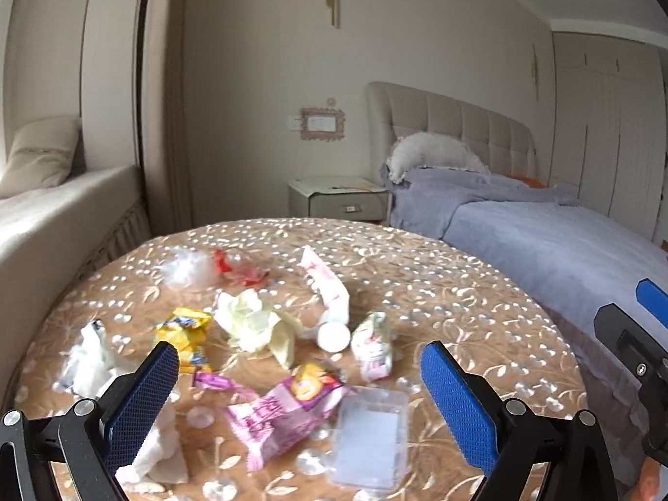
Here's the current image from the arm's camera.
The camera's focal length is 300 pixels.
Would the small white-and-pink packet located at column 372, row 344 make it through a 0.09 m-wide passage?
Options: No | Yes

Yes

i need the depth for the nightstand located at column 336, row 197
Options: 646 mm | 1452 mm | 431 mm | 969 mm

1452 mm

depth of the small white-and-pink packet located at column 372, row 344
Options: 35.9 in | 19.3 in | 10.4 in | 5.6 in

10.4 in

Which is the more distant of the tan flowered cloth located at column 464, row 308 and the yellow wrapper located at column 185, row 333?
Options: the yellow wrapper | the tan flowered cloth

the tan flowered cloth

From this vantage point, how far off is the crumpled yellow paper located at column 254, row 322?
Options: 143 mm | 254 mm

254 mm

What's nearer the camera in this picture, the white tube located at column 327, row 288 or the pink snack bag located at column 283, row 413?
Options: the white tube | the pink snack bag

the pink snack bag

